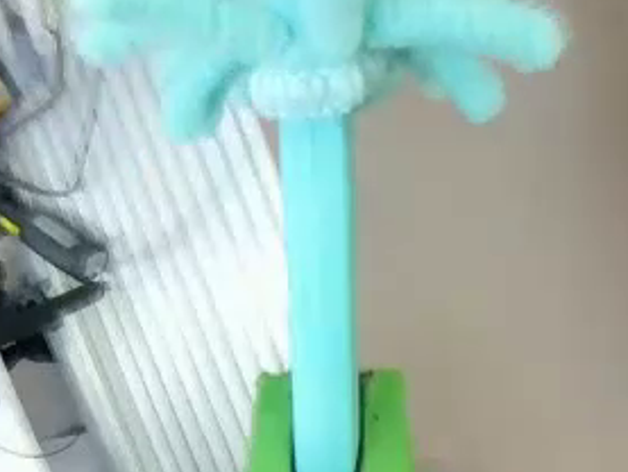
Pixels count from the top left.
farther of the surface at (610, 30) and the surface at (162, 289) = surface at (162, 289)
the surface at (46, 439) z-depth (centimeters) = 102.1
measured depth of the surface at (325, 146) (centimeters) = 10.7
the surface at (264, 17) observed depth (centimeters) = 10.0
the surface at (3, 445) range from camera (centimeters) = 99.5
point-to-point distance the surface at (162, 289)–the surface at (325, 146) (centimeters) = 86.6
depth to the surface at (250, 135) (centimeters) = 84.4
